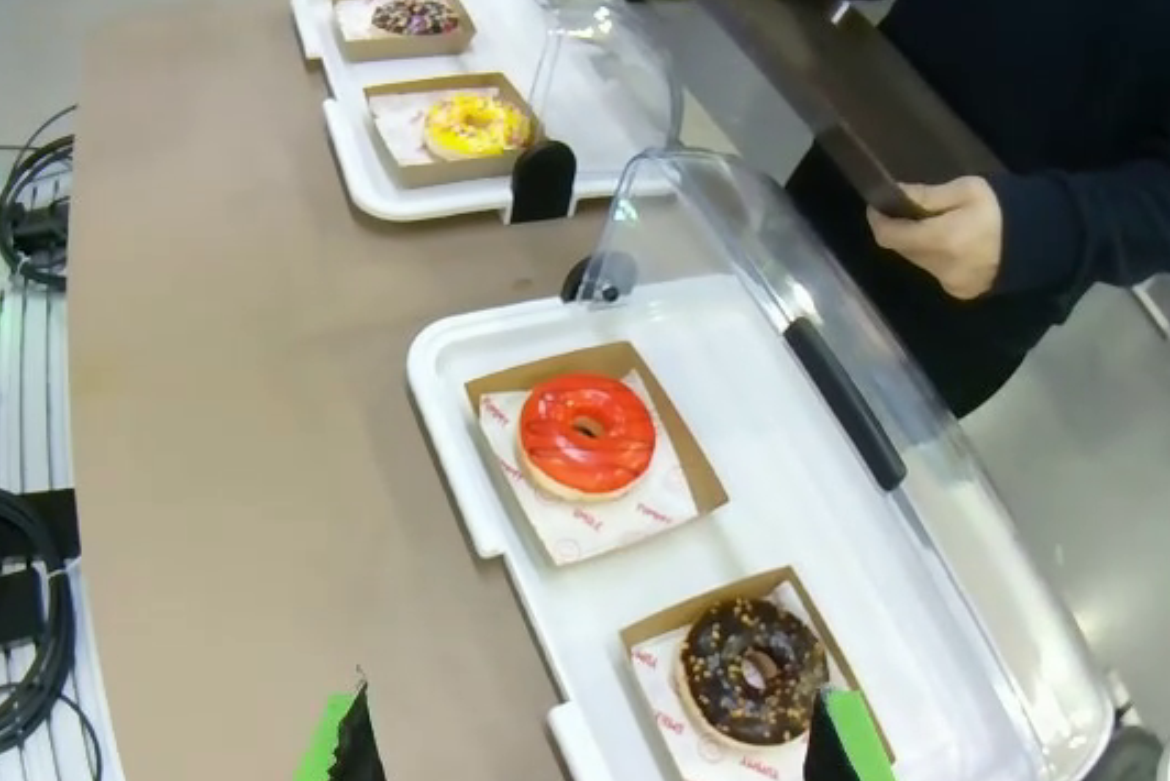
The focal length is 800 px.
The chocolate donut at pixel (753, 667) sits, compared with the yellow sprinkled donut at pixel (473, 124), to the right in the photo.
Pushing the chocolate donut at pixel (753, 667) to the yellow sprinkled donut at pixel (473, 124) moves it, in depth from the camera, farther
Along the image's vertical axis, the yellow sprinkled donut at pixel (473, 124) is displaced from the red glazed donut at pixel (586, 427) in this direction: up.
